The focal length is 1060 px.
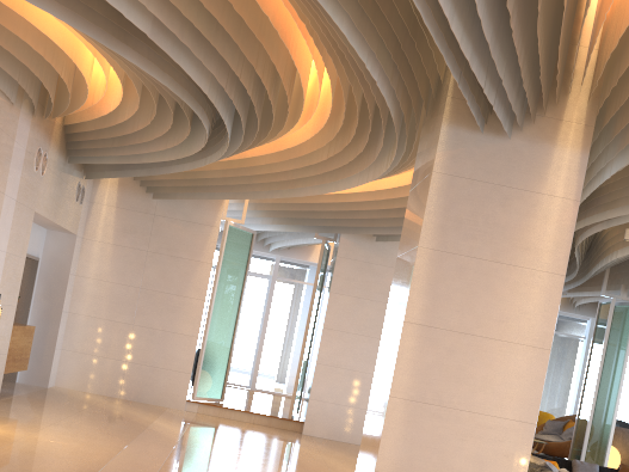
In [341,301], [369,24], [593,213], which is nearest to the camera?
[369,24]

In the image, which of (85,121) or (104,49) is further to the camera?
(85,121)

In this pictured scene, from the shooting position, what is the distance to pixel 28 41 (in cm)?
1026

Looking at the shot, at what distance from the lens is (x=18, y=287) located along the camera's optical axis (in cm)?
1410

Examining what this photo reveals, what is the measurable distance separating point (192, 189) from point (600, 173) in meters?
8.58

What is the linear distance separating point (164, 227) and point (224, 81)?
936 cm

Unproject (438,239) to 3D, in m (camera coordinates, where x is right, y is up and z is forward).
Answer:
(1.02, -0.03, 8.74)

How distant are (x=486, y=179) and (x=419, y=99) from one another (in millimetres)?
1110

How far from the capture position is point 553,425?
22068 millimetres

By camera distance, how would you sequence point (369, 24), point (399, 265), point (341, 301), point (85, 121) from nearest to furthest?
point (369, 24), point (399, 265), point (85, 121), point (341, 301)

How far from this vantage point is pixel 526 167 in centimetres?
884

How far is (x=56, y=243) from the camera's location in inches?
698

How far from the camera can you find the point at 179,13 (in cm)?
796

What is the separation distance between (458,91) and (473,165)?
0.62 meters

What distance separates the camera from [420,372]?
28.3 feet

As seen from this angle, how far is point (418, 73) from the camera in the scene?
337 inches

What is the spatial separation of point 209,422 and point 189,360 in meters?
1.67

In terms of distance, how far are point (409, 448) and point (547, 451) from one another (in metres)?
13.7

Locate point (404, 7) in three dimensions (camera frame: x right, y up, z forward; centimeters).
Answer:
(60, 153, 738)

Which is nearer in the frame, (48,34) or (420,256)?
(420,256)

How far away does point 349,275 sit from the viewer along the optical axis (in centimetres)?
1829

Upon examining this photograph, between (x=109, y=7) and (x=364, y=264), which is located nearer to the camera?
(x=109, y=7)

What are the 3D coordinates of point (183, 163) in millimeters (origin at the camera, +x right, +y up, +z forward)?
(-1751, 958, 14275)
